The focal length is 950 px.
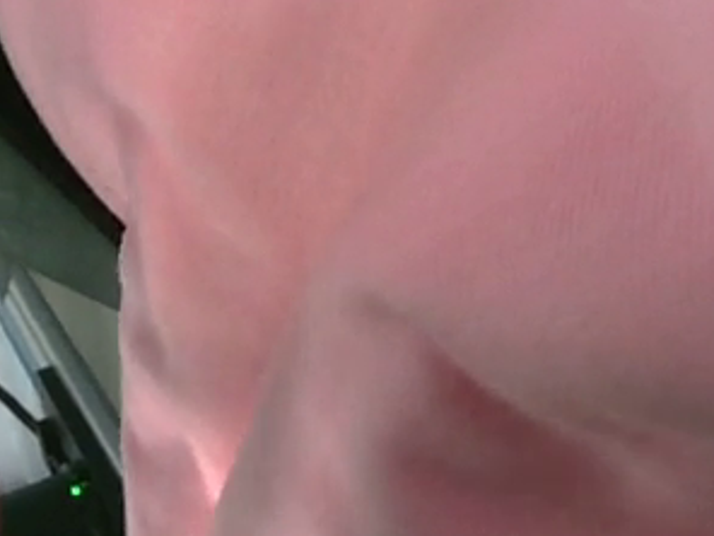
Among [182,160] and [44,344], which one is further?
[44,344]

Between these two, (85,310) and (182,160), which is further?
(85,310)

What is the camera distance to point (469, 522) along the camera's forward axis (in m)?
0.093

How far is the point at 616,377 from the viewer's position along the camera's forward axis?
0.079m

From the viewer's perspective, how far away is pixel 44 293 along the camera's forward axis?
463 millimetres

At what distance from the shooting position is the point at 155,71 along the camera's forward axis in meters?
0.120

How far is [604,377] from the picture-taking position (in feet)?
0.262

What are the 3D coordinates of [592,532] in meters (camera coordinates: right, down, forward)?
(0.022, 0.024, 0.088)

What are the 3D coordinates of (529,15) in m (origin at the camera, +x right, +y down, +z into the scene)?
(0.014, -0.021, 0.085)

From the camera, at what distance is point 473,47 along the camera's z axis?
0.089 meters

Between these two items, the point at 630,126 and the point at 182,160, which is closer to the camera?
the point at 630,126

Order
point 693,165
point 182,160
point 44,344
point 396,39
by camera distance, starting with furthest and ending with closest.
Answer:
1. point 44,344
2. point 182,160
3. point 396,39
4. point 693,165

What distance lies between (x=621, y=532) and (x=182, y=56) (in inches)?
2.89

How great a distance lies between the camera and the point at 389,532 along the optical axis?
3.78 inches

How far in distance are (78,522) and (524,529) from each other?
1.214 feet

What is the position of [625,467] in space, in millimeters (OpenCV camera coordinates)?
(23, 18, 84)

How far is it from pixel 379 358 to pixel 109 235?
11.5 cm

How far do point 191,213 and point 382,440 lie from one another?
0.051m

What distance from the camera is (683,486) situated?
81 mm

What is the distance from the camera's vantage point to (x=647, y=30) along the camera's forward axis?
0.078 meters

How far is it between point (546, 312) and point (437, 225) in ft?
0.042

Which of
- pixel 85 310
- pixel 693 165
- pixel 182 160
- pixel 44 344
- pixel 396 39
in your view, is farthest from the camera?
pixel 44 344

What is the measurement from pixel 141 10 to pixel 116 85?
0.53 inches
